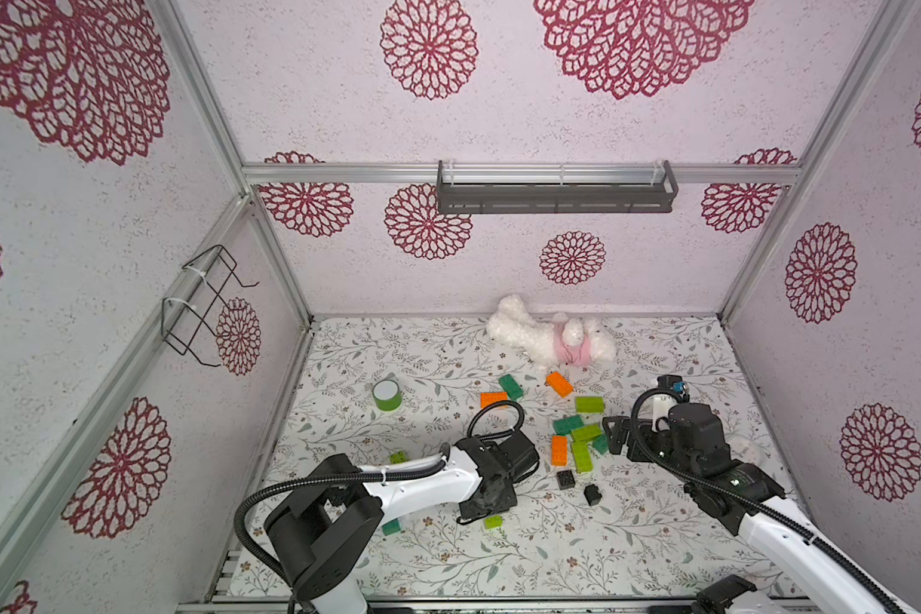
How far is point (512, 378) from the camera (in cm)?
109.4
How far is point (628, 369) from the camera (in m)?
1.123
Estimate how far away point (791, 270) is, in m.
1.024
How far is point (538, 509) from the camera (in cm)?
89.3
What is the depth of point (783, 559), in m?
0.505
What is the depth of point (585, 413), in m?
1.040
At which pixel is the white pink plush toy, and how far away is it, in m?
(559, 340), 1.047 m
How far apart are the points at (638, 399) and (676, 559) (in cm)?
37.8
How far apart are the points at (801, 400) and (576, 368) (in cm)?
50.7
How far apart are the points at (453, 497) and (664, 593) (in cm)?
47.5
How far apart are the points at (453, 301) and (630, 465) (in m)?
0.638
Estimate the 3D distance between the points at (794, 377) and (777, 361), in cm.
7.1
